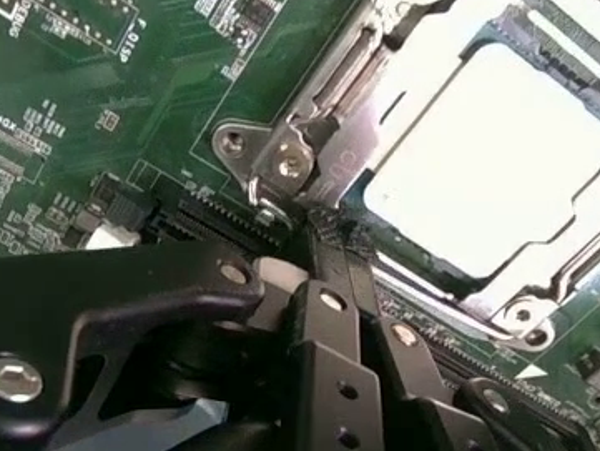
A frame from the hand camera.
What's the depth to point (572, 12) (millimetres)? Estimated at 135 millimetres.
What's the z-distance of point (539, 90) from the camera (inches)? The camera is 5.3 inches from point (539, 90).
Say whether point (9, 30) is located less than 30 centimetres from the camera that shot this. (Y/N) Y
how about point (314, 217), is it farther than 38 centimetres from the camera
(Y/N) N
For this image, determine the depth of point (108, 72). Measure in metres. Depth: 0.142 metres.
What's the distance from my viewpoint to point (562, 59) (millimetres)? I'd say 137 millimetres.
